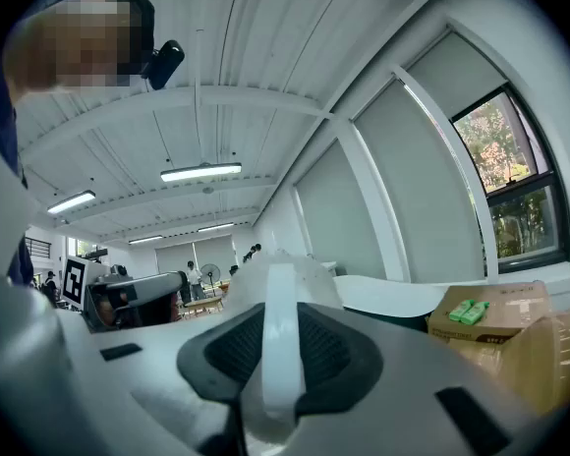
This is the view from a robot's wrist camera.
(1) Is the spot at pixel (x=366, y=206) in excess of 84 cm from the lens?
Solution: Yes
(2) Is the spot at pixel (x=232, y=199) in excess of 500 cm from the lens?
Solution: No
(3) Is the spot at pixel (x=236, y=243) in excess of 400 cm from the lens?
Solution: Yes
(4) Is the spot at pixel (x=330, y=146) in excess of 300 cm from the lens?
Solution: No
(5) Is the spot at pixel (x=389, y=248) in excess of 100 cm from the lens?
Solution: Yes
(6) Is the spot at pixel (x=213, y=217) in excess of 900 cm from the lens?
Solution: No
